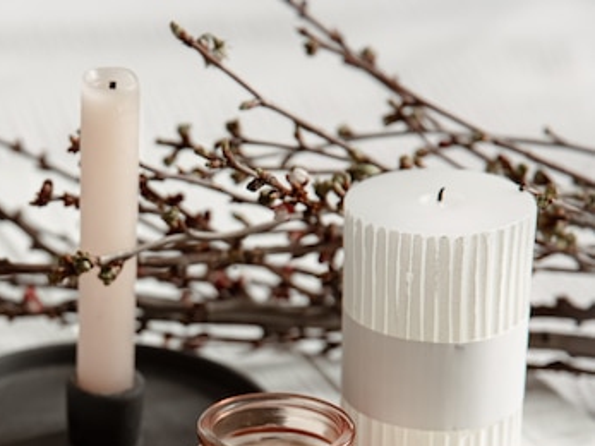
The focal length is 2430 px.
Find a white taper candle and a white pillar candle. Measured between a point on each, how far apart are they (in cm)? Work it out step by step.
White taper candle: pixel (108, 229), depth ≈ 89.3 cm
White pillar candle: pixel (434, 328), depth ≈ 84.7 cm
Difference in the image plane ≈ 11.9 cm
Depth difference = 89.3 − 84.7 = 4.6 cm
Distance = √(difference in the image plane² + depth difference²) = √(11.9² + 4.6²) = 12.8 cm
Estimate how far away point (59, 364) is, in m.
1.029
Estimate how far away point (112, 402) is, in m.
0.928
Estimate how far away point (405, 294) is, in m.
0.846
